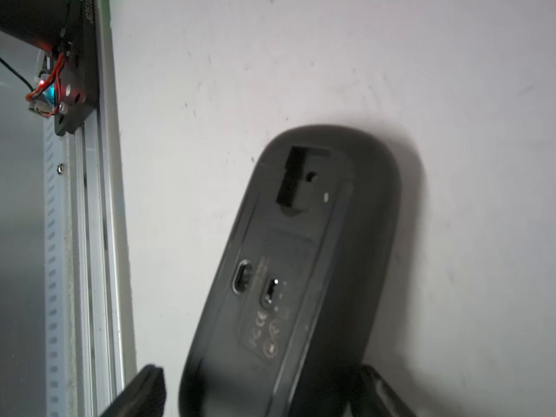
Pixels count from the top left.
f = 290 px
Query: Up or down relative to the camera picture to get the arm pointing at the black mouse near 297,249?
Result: Up
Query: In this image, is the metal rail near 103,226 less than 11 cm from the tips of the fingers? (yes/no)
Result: No
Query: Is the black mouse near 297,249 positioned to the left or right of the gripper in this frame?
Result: Right
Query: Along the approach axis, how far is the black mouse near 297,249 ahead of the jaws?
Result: 0.9 cm
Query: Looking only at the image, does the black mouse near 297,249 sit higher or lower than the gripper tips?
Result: Higher
